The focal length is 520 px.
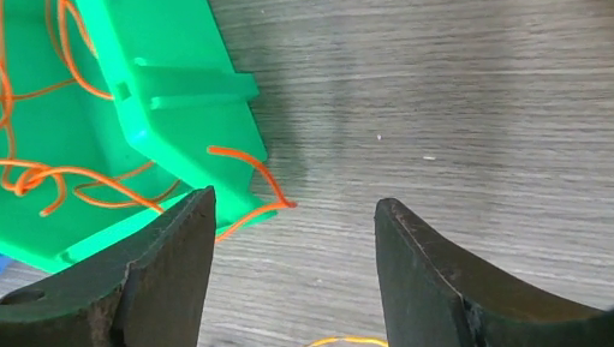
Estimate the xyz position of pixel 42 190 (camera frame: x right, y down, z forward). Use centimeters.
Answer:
(-12.6, 0.8, 24.6)

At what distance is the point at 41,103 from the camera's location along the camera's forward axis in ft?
0.85

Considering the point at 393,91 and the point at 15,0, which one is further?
the point at 15,0

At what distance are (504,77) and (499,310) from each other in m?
0.14

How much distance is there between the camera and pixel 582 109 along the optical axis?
0.18 m

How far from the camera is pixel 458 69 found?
19.3 cm

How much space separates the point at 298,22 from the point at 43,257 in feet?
0.52

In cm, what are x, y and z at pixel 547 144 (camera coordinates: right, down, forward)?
(8.5, -1.0, 18.3)

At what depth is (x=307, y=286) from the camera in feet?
0.78

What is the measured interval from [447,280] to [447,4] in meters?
0.14

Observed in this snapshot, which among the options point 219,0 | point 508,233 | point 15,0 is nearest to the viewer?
point 508,233

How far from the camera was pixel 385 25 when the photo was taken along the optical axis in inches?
7.99

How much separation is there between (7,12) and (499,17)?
0.24m

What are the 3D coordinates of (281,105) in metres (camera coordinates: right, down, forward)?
(-0.011, -0.031, 0.230)

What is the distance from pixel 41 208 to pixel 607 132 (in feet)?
0.79

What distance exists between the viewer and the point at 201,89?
19.3cm

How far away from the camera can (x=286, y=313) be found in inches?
9.69

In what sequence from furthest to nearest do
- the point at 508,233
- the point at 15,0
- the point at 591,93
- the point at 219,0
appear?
the point at 15,0
the point at 219,0
the point at 508,233
the point at 591,93

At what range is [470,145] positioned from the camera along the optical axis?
196 mm

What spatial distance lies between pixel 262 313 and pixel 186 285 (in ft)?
0.48

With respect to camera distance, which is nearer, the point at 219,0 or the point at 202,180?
the point at 202,180

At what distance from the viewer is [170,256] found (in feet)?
0.33

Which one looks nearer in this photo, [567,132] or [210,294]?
[567,132]
